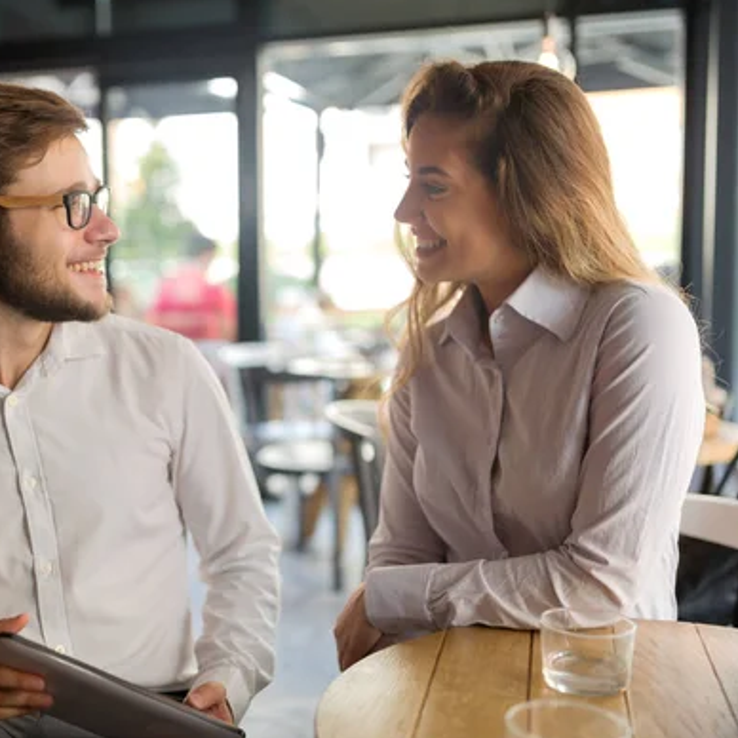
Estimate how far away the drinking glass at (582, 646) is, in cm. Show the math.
Endpoints: (540, 652), (633, 652)
True span ≈ 10.4 cm
Apparent span = 633 − 540 = 93 px
Focal length ≈ 1100 px
Depth = focal length × true span / apparent span = 1100 × 10.4 / 93 = 123.0 cm
